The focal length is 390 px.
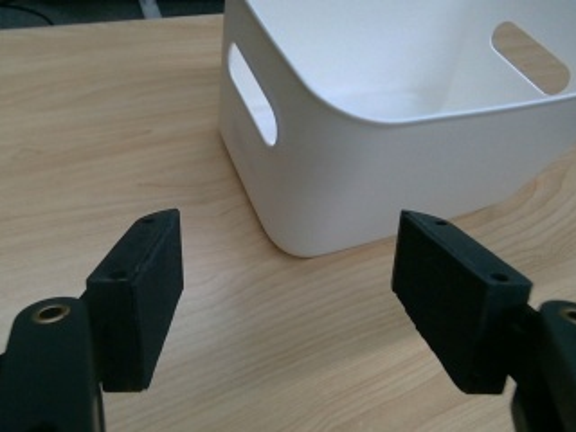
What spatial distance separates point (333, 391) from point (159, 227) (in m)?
0.209

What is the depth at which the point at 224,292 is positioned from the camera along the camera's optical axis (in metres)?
0.274

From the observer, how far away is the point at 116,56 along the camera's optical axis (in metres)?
0.392

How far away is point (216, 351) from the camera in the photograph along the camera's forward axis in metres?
0.251

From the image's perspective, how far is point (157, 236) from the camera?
84 mm

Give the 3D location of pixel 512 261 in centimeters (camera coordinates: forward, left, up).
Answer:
(34.9, -19.0, -3.9)

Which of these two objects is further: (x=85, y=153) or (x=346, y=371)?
(x=85, y=153)

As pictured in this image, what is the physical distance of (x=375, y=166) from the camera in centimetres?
21.3

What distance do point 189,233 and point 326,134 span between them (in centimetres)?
15.0

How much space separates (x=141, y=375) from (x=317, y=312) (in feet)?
0.720

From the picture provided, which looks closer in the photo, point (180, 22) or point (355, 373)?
point (355, 373)

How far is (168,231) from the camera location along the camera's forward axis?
0.289 ft

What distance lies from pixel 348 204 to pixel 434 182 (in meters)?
0.062

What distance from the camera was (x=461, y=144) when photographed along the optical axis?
226 millimetres

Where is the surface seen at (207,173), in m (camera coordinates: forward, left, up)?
(0.331, 0.069, 0.036)

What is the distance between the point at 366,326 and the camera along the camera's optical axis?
286mm

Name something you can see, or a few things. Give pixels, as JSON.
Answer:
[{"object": "bin", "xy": [411, 117]}]

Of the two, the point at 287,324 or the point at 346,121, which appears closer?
the point at 346,121
